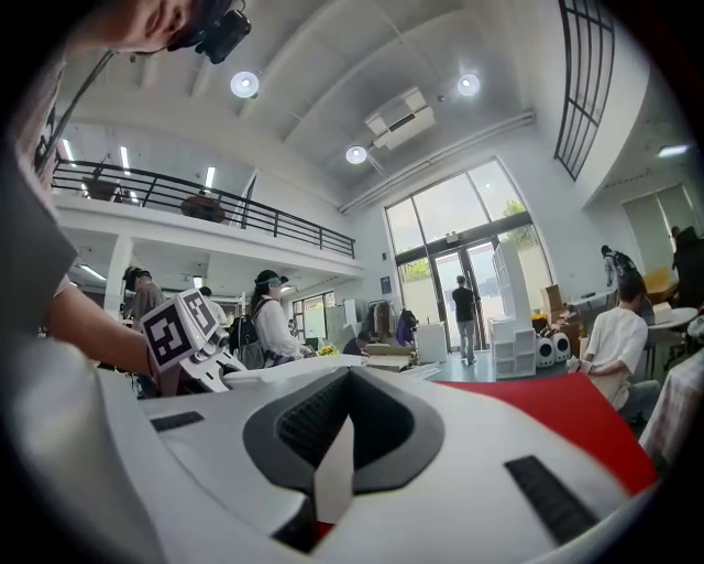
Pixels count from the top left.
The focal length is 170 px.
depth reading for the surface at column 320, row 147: 3.07 m
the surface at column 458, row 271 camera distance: 3.00 m
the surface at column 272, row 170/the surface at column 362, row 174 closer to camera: the surface at column 272, row 170
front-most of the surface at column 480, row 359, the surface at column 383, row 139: the surface at column 480, row 359
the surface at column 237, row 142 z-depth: 2.35 m
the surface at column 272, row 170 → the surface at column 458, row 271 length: 4.34 m
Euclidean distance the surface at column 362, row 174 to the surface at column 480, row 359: 4.80 m
